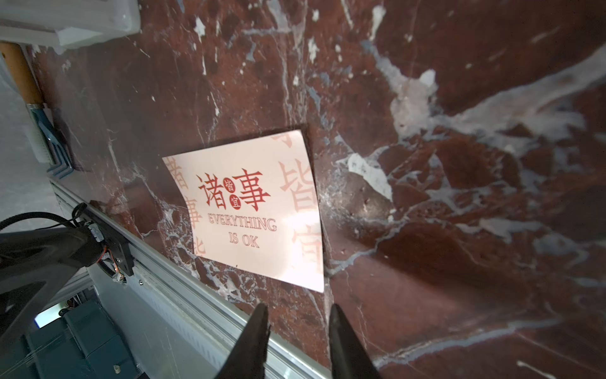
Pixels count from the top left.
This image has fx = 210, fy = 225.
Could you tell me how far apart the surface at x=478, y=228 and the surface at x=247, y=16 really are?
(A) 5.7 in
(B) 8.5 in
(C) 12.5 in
(A)
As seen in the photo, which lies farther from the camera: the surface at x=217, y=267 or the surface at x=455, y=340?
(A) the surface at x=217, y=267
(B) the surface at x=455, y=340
(A)
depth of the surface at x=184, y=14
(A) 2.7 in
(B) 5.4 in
(B)
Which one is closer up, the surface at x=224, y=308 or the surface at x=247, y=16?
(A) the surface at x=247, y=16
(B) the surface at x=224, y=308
(A)
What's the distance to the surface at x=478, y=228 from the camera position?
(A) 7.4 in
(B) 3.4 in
(B)
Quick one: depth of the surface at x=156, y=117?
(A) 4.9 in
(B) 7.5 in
(B)
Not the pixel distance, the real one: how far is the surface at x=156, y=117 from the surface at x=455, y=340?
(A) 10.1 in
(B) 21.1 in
(A)
